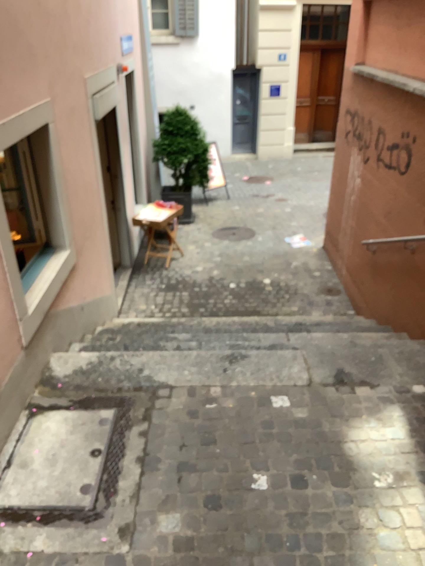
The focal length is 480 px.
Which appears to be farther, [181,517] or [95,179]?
[95,179]

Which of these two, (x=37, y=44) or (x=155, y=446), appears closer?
(x=155, y=446)

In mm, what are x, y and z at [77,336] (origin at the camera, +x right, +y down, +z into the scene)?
(-1115, 493, 3969)

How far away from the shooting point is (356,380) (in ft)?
10.00

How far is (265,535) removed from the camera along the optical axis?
2064 mm

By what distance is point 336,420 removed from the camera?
8.88ft

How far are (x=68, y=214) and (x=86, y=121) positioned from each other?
891mm

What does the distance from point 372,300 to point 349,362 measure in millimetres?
1597

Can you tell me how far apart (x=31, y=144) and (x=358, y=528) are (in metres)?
3.03

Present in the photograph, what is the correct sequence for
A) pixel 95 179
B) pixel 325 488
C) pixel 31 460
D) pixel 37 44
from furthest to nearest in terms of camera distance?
pixel 95 179
pixel 37 44
pixel 31 460
pixel 325 488

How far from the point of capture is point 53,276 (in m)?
3.38

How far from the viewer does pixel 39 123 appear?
10.1 ft

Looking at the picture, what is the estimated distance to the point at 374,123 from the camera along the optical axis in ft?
14.8

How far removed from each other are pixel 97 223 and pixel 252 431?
104 inches

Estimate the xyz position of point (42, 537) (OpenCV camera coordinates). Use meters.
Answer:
(-0.73, 1.13, 2.07)

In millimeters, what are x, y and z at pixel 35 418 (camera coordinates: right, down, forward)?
(-1007, 807, 2729)

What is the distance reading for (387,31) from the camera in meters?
4.43

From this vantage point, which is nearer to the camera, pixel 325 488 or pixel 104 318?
pixel 325 488

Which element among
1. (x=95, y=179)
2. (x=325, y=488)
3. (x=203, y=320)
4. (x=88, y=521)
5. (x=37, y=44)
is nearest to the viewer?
(x=88, y=521)

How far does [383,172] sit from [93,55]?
9.68 ft

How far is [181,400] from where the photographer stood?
289 centimetres

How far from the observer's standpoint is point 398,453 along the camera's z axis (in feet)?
8.13

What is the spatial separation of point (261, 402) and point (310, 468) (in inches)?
21.6
